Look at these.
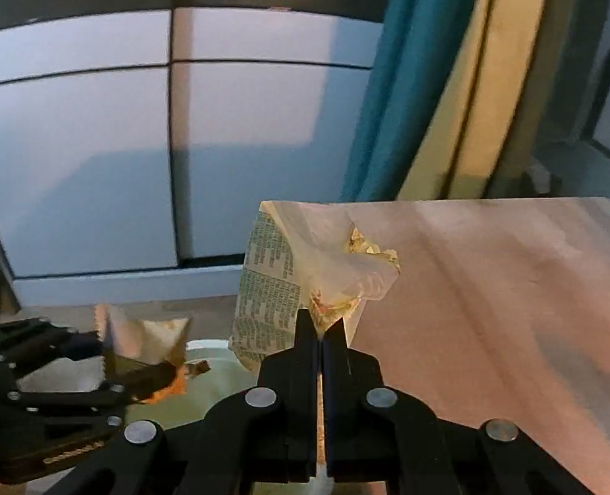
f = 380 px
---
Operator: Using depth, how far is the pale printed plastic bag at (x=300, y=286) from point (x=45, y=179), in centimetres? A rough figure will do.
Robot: 94 centimeters.
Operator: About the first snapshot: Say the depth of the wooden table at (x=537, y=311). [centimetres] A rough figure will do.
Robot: 29 centimeters.
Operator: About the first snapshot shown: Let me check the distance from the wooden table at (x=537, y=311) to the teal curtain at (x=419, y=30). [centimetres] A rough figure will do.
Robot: 53 centimeters.
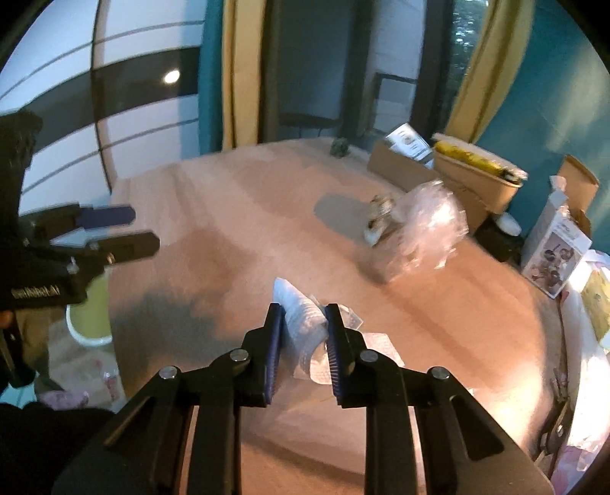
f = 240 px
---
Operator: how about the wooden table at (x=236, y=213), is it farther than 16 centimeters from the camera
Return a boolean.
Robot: True
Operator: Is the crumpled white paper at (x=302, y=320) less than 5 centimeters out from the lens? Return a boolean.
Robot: False
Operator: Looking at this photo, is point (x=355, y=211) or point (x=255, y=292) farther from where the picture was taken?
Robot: Point (x=355, y=211).
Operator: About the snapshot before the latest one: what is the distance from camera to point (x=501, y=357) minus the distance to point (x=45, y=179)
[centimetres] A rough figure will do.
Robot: -54 centimeters.
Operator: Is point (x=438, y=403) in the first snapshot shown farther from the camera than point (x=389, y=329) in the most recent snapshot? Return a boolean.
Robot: True
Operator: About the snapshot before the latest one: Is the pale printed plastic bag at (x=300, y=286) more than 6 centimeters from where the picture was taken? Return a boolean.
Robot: True
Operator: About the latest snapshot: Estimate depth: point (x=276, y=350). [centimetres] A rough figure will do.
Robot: 8 centimeters.
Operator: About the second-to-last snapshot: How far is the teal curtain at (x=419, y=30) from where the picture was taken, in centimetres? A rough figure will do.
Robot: 59 centimeters.
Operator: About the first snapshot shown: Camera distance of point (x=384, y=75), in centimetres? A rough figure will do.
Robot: 75 centimeters.
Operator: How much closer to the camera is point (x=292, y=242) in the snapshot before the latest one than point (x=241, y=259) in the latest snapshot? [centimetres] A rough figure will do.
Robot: 9 centimeters.
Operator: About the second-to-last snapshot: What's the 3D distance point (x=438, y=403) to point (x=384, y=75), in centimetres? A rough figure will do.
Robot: 71 centimeters.
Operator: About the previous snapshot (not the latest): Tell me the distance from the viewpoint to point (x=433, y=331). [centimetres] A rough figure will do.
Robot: 26 centimeters.
